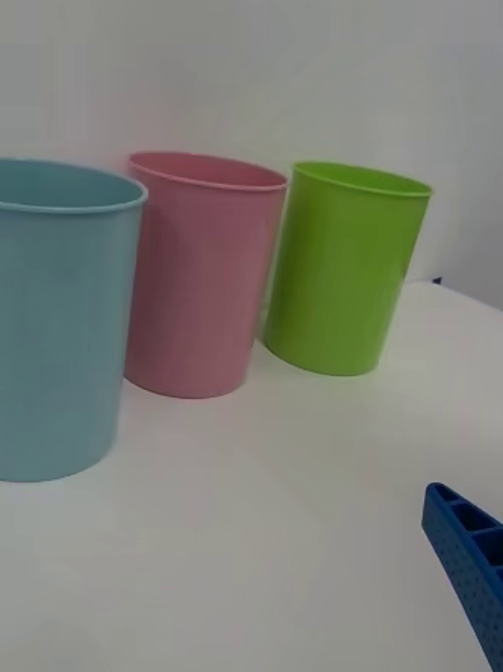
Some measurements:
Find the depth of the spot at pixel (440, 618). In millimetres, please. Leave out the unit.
399
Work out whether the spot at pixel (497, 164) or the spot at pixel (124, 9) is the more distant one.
spot at pixel (497, 164)
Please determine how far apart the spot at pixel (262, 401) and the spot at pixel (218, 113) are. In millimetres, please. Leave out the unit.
322
